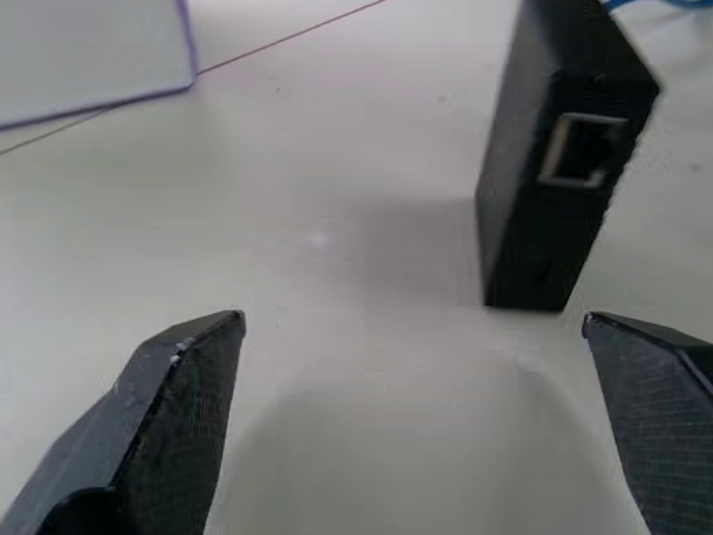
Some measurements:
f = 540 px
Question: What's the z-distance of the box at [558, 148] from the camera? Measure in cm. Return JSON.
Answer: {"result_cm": 10.3}

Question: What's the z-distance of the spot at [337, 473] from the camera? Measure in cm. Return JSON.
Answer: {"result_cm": 9.7}

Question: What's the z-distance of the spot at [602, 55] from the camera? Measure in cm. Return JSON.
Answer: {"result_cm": 9.9}

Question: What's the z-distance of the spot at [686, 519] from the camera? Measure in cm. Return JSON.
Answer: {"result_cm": 6.7}

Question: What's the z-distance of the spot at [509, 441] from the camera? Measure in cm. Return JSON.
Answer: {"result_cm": 10.6}

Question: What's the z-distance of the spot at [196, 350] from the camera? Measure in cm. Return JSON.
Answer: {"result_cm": 7.5}

